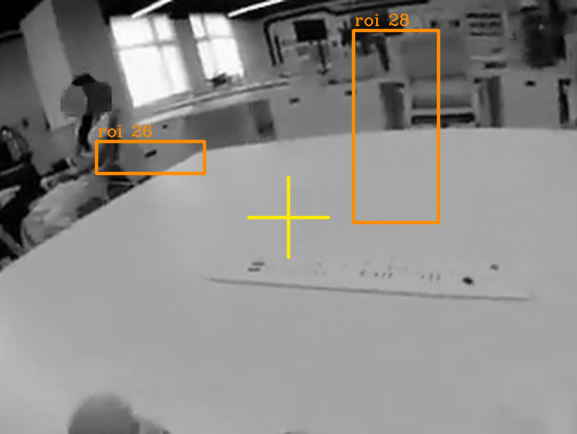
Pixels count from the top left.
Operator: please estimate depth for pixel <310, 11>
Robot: 21.4 feet
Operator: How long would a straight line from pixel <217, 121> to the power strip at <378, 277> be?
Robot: 10.4 feet
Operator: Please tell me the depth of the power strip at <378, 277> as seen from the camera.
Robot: 1.1 feet
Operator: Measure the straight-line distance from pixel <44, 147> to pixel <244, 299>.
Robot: 16.2 feet
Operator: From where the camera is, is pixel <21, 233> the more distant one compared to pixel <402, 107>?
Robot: No
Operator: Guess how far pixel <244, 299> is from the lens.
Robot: 1.1 feet
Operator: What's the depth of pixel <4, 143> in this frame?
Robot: 6.5 feet
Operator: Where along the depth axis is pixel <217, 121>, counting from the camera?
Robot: 10.8 feet
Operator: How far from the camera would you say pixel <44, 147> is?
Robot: 13.6 feet
